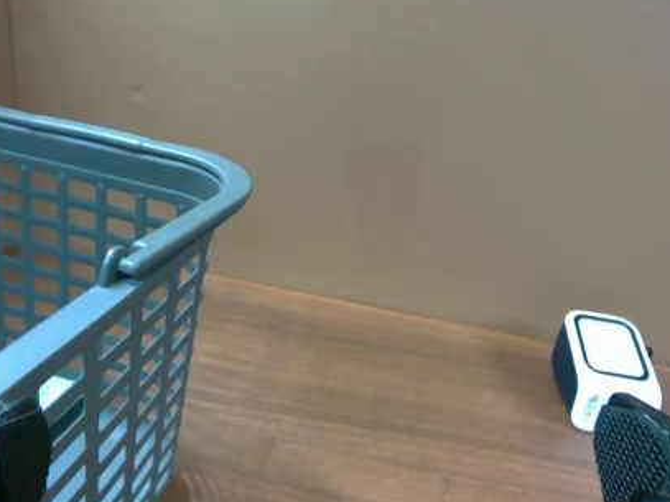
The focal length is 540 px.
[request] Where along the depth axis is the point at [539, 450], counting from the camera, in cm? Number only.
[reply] 55.9
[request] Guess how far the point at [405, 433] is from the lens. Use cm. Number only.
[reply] 55.5
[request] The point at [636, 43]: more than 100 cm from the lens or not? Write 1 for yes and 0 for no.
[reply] 0
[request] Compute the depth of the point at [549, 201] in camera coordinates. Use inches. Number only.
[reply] 26.5
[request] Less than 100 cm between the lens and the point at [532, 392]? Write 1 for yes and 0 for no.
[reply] 1
